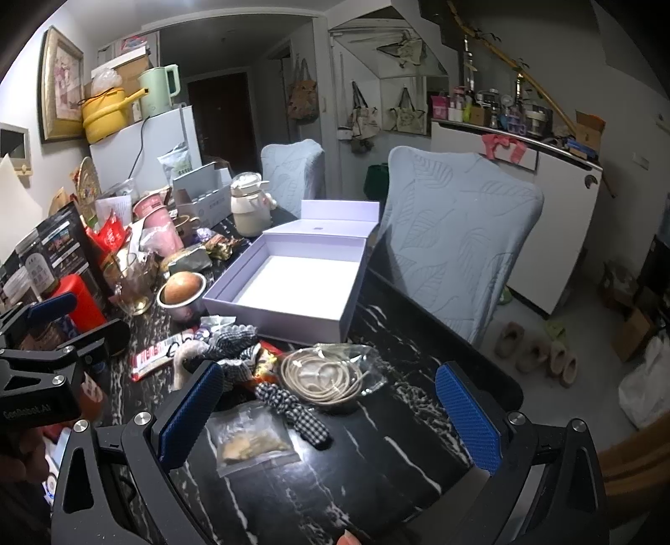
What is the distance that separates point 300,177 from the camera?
751mm

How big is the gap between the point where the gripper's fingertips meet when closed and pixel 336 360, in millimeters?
163

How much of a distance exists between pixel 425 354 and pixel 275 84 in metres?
3.56

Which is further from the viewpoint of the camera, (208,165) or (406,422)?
(208,165)

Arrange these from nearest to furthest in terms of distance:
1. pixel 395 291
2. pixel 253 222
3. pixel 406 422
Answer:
pixel 406 422
pixel 395 291
pixel 253 222

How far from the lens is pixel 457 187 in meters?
0.55

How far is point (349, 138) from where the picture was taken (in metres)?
1.91

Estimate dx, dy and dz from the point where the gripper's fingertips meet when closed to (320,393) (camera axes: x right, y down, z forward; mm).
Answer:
(-12, 83, 140)

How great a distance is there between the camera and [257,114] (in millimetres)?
3119

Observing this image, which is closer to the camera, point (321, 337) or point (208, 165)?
point (321, 337)

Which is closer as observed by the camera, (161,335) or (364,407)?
(364,407)

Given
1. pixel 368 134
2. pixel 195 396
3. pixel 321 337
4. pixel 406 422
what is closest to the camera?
pixel 195 396

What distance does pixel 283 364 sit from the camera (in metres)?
0.29

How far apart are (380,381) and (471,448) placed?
8.31 inches

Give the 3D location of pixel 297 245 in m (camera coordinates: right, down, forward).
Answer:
(-0.068, -0.085, 0.523)

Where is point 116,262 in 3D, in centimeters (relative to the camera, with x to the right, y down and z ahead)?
(-45.1, -5.0, 40.5)

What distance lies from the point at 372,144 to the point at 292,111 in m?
0.83

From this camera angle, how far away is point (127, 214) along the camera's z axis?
0.52 m

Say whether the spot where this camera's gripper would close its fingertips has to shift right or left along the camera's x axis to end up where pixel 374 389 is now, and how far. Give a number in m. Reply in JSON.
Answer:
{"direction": "right", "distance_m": 0.048}

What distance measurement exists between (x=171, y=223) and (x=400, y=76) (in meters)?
2.44

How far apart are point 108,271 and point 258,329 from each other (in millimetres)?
371

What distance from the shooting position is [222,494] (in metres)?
0.19

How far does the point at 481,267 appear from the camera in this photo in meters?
0.51

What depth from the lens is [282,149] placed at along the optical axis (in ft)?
2.87

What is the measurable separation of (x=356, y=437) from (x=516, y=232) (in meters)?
0.49

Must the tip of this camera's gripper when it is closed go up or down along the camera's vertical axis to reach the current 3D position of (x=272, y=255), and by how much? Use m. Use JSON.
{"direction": "up", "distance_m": 0.103}

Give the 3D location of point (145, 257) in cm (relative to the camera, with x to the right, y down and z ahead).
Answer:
(-41.3, -6.5, 46.6)
